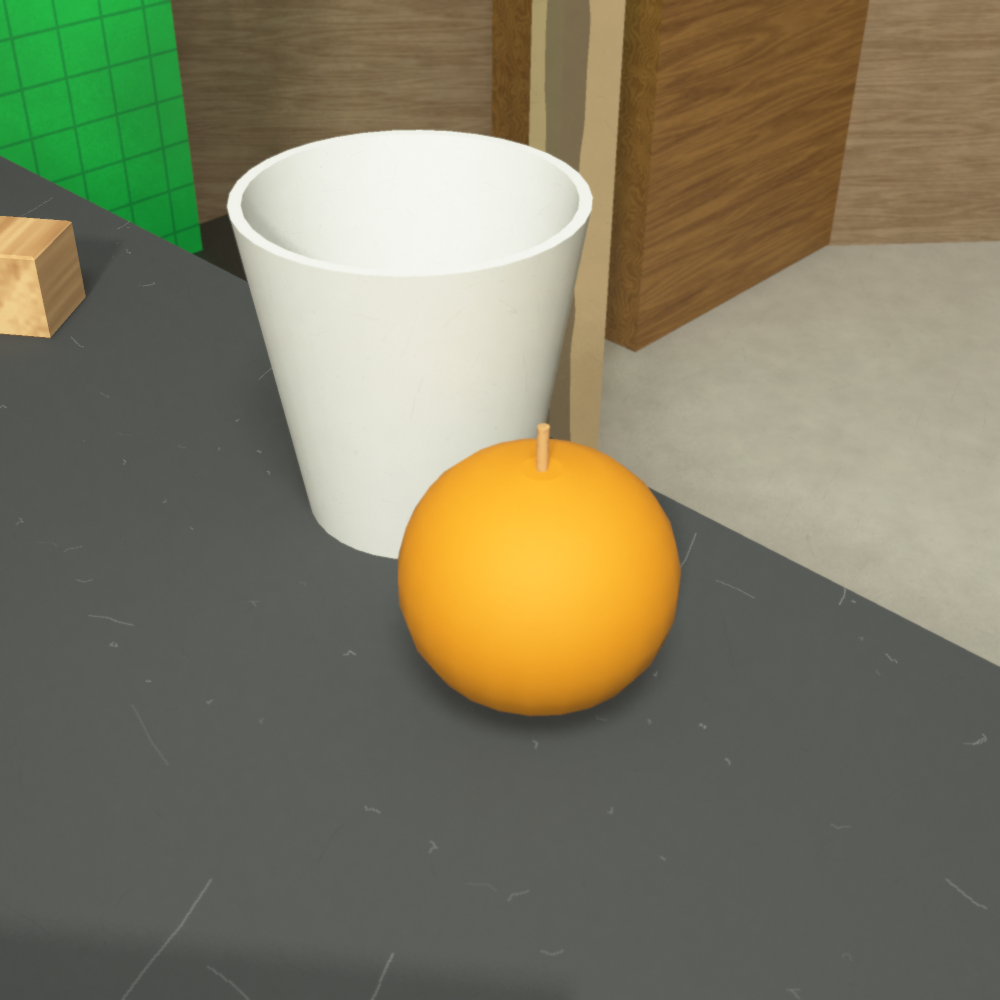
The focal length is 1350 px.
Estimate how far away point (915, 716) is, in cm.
30.0
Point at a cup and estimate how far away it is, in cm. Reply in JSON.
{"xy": [407, 337], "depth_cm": 29.5}
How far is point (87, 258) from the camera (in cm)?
48.4
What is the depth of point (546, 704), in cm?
27.7
